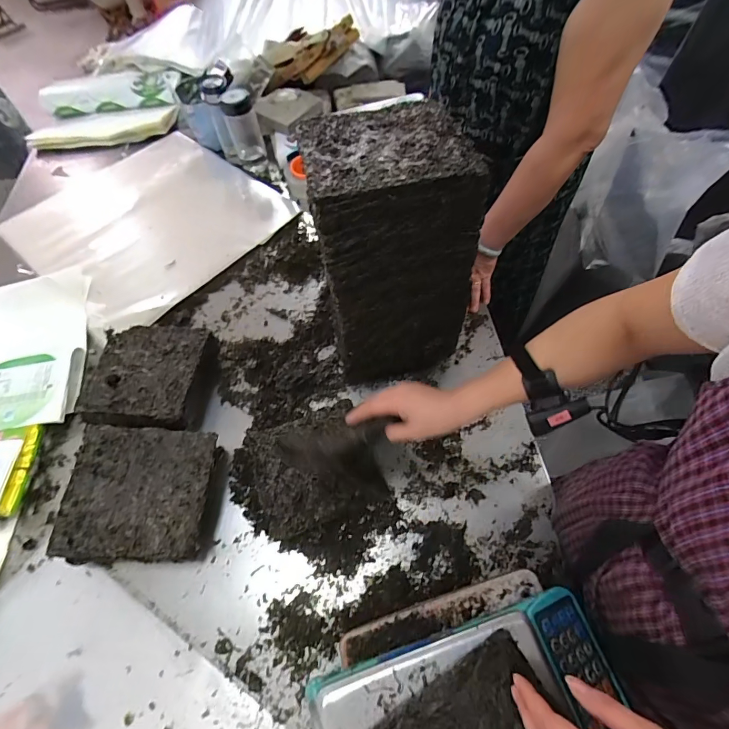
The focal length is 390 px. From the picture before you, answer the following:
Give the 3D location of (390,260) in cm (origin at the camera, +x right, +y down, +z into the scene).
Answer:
(3.3, -13.6, 51.4)

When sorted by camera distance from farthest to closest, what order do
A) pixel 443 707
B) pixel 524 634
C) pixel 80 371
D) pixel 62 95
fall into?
pixel 62 95 > pixel 80 371 > pixel 524 634 > pixel 443 707

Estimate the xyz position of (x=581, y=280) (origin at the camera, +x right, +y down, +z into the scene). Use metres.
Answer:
(0.566, -0.218, 1.027)

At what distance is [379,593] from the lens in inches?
22.62

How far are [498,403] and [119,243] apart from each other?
2.993 feet

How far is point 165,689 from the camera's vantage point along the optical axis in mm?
532

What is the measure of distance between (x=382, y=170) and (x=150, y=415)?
539 mm

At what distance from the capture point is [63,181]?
1.18 m

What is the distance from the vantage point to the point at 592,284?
102.5 centimetres

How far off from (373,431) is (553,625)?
29.5 cm

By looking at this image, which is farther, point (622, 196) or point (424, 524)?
point (622, 196)

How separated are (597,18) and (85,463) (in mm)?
941

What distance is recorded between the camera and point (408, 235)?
0.49 m

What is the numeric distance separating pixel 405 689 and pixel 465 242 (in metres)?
0.51

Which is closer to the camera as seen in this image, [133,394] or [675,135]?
[133,394]

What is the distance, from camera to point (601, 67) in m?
0.55

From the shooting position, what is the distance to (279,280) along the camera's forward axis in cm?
89.8

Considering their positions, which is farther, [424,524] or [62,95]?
[62,95]

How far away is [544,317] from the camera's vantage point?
43.80 inches

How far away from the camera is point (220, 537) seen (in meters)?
0.63

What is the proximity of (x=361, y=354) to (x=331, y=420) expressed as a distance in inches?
4.78

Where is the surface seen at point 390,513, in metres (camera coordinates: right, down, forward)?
(0.042, 0.238, 0.632)

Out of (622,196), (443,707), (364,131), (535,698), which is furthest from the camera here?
(622,196)
